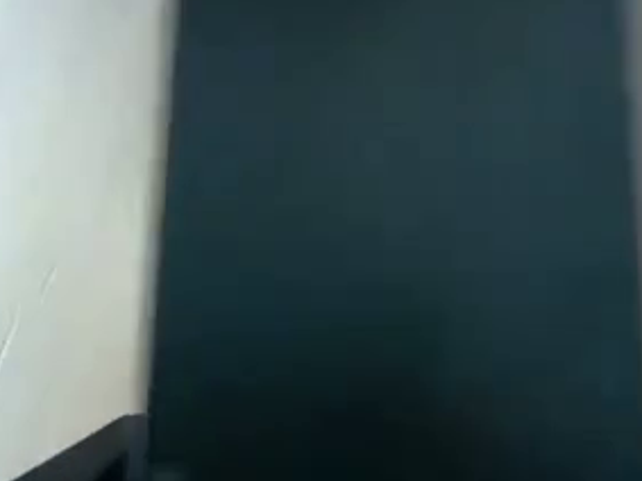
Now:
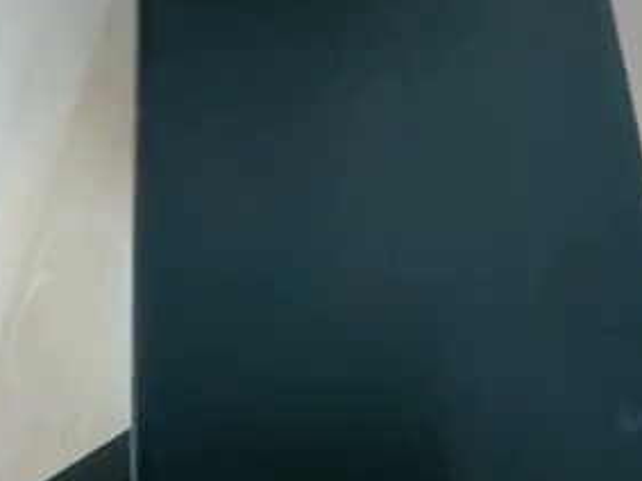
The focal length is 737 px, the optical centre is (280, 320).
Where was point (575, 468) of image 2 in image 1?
on the gripper
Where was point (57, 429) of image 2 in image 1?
hidden
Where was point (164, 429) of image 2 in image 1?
on the gripper
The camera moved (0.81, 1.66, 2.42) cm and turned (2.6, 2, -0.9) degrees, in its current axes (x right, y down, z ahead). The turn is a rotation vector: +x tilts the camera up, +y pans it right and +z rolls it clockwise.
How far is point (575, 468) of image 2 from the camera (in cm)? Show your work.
Match in image 1: it moves with the camera, so can't triangulate
Depth ≈ 6.5 cm
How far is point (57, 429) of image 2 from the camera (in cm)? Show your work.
Match in image 1: hidden, so can't triangulate
Depth ≈ 12.4 cm
